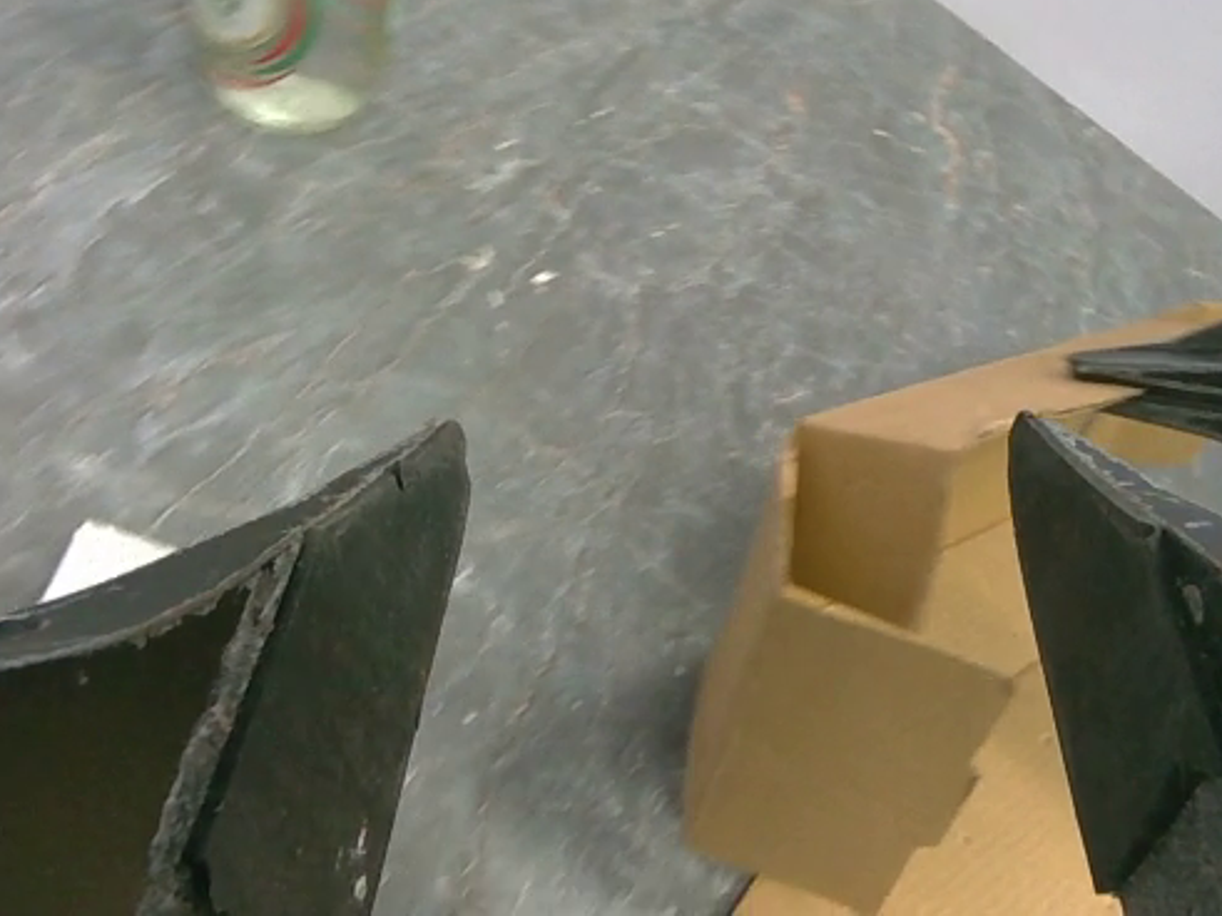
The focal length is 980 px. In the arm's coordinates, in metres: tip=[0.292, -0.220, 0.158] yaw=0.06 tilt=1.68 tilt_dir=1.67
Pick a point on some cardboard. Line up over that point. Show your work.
Cardboard: at (869, 705)
Going straight down, the gripper lands at: (509, 801)
Gap right in the image ≈ 0.057 m
Gap up in the image ≈ -0.002 m
Image right, in the arm's axes = (cos(yaw), sin(yaw)) = (cos(0.06), sin(0.06)) = (0.998, 0.060)
Image up, in the arm's axes = (-sin(yaw), cos(yaw)) = (-0.060, 0.998)
Move = gap right × image right + gap up × image up = 0.057 × (0.998, 0.060) + (-0.002) × (-0.060, 0.998) = (0.057, 0.001) m
New position = tip + move = (0.292, -0.220) + (0.057, 0.001) = (0.349, -0.219) m
Length of the move = √(0.057² + 0.001²) = 0.057 m
Lined up before the move (within 0.02 m)? 0.057 ≥ 0.02, so no
